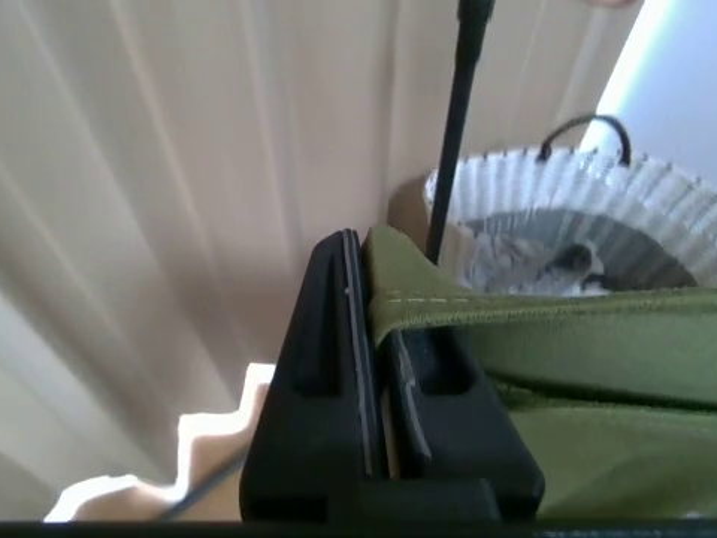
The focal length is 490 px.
Operator: Which of the spot at pixel (174,81) or the spot at pixel (445,171) is the shorter distance from the camera?
Robot: Going with the spot at pixel (174,81).
Operator: Please report the distance between the lens and the spot at pixel (172,505). Use inches.
Robot: It's about 36.5 inches away.
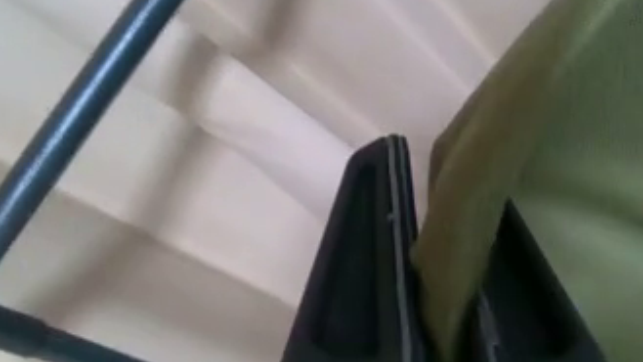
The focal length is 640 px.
Operator: Which of the spot at pixel (153,90) or the spot at pixel (112,198) is the shorter distance from the camera?
Robot: Going with the spot at pixel (153,90).
Operator: Please report the distance between the lens and the spot at pixel (206,276). Use inches.
Robot: It's about 27.5 inches away.
